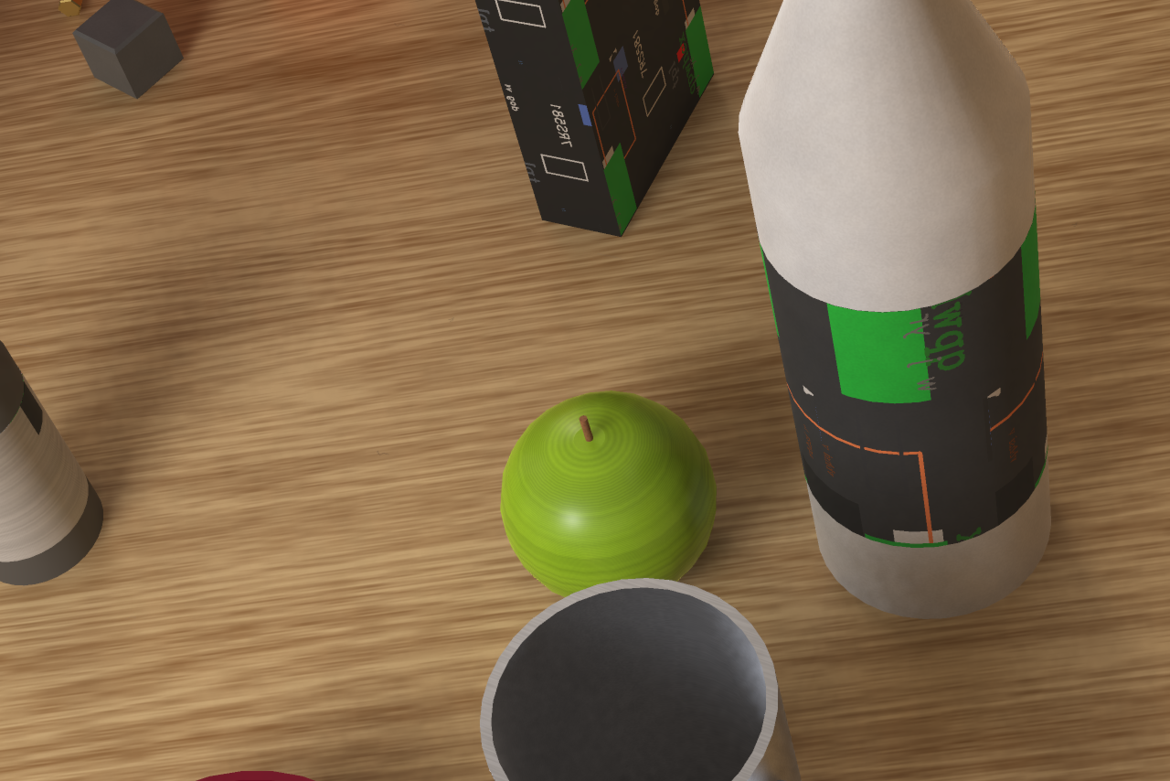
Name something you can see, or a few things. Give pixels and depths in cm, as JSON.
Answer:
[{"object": "cube", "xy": [128, 46], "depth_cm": 90.2}]

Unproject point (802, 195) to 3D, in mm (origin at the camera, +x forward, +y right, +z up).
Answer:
(550, 55, 49)

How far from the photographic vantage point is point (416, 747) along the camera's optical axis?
693 mm

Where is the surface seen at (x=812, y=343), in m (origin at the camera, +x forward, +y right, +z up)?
(0.598, 0.063, 0.013)

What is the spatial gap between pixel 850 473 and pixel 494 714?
13.9 cm

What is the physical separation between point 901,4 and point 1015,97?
4.9 centimetres

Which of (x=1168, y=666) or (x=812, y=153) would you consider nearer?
(x=812, y=153)

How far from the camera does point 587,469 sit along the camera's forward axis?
2.196ft

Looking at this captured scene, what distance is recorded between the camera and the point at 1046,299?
757mm

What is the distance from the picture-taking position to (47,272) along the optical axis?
864mm

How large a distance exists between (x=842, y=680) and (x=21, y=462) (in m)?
0.281

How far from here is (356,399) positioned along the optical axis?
0.790 meters

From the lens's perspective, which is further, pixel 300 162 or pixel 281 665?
pixel 300 162

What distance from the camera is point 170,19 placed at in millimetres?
949

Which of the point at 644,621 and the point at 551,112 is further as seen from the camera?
the point at 551,112

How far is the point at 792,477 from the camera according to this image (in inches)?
28.75

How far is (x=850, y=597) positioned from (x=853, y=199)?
19.2 cm

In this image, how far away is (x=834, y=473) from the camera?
2.113 feet
